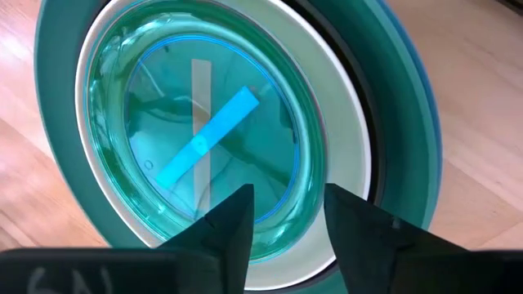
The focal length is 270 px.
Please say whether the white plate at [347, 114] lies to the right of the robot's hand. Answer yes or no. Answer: Yes
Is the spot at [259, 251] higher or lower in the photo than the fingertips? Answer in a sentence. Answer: The spot at [259, 251] is lower in the photo.
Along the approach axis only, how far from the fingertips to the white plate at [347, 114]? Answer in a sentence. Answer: The forward offset of the white plate at [347, 114] from the gripper's fingertips along the tool axis is 15 mm.
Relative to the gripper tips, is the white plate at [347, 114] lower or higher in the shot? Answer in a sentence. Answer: The white plate at [347, 114] is higher in the shot.
